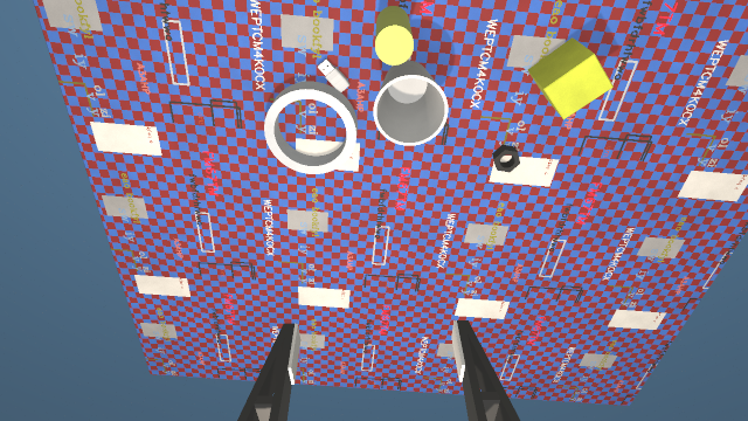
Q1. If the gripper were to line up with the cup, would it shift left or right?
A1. right

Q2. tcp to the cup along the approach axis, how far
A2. approx. 0.355 m

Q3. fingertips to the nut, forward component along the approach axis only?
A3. approx. 0.350 m

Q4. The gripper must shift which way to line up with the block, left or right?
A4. right

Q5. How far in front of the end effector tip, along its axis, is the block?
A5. approx. 0.305 m

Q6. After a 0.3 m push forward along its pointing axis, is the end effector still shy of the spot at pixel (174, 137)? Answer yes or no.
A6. yes

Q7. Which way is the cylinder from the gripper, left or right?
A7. right

